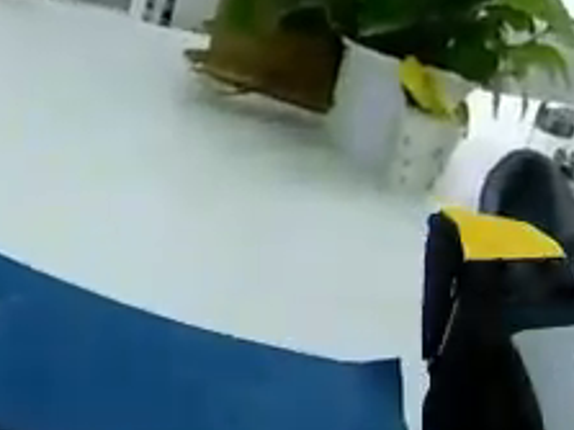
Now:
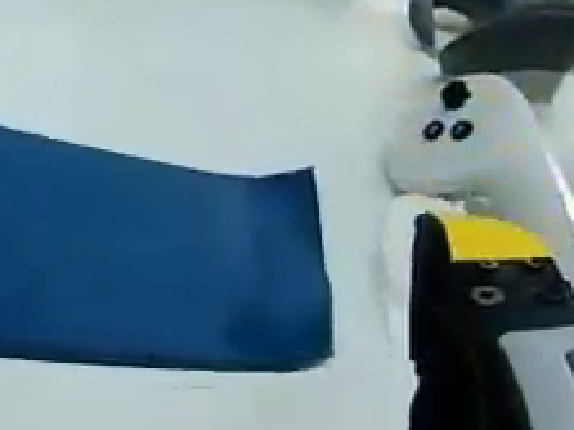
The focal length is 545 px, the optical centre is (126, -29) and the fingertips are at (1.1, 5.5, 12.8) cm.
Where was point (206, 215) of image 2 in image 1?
[309, 385]
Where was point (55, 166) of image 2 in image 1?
[192, 344]
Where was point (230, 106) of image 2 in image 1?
[337, 309]
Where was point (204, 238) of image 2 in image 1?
[306, 399]
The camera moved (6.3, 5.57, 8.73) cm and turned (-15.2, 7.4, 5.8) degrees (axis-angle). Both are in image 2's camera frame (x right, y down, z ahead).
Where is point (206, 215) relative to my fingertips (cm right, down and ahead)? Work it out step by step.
In image 1: (309, 385)
Lens distortion: too large to triangulate
Depth ≈ 18.1 cm
Right of the camera ≈ 2.9 cm
Down from the camera ≈ 8.8 cm
From the fingertips = (right, down, depth) - fingertips = (2.9, 8.8, 18.1) - (1.1, 5.5, 12.8) = (1.8, 3.3, 5.3) cm
Would the fingertips close on that exact spot? no
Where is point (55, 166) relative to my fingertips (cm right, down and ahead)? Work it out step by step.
In image 1: (192, 344)
Lens distortion: too large to triangulate
Depth ≈ 19.7 cm
Right of the camera ≈ -2.7 cm
Down from the camera ≈ 7.4 cm
From the fingertips = (right, down, depth) - fingertips = (-2.7, 7.4, 19.7) - (1.1, 5.5, 12.8) = (-3.8, 1.9, 6.9) cm
Would the fingertips close on that exact spot? no
